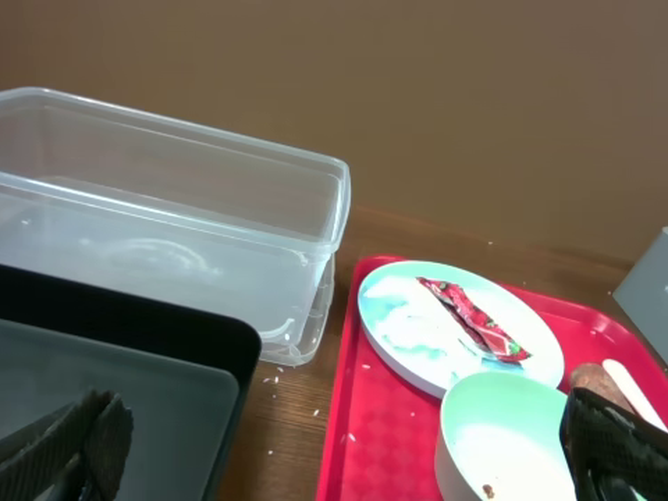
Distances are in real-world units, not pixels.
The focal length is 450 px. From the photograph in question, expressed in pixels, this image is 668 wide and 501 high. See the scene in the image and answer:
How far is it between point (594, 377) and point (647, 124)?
374 mm

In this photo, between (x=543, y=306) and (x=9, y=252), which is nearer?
(x=9, y=252)

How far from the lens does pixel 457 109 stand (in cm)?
56.0

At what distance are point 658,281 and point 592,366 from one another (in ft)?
0.676

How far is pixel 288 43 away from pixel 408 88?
15.4 cm

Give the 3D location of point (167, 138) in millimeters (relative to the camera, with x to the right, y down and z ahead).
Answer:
(-161, -109, 442)

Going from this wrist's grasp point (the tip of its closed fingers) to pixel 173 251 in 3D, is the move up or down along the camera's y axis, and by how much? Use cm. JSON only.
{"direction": "up", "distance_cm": 3.4}

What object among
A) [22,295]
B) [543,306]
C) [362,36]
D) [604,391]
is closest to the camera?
[22,295]

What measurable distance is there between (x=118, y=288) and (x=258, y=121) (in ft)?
1.032

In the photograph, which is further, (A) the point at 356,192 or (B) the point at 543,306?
(A) the point at 356,192

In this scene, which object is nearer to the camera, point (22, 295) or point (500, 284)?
point (22, 295)

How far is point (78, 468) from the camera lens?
0.081m

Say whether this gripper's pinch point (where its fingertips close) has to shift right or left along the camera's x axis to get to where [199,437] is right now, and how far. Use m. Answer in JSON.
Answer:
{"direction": "left", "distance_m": 0.082}

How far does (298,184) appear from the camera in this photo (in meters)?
0.453

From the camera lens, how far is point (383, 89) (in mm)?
556

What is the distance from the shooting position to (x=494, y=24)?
0.513 metres

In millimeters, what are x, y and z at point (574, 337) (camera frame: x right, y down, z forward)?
(244, 89, 450)

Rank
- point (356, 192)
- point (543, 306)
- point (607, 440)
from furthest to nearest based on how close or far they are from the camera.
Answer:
point (356, 192)
point (543, 306)
point (607, 440)

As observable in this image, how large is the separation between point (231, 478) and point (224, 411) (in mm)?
45

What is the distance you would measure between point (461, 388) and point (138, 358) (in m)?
0.218

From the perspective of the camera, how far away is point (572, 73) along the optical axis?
1.738 ft

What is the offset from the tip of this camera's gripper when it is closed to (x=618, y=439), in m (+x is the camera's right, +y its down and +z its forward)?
(0.046, -0.002, -0.021)

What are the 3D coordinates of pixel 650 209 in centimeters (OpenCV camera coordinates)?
(43.4, -5.6, 60.2)

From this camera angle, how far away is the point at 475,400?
29.6 cm

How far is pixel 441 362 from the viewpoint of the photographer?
351 mm

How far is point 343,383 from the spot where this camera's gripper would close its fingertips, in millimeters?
238

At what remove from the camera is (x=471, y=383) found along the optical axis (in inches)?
11.55
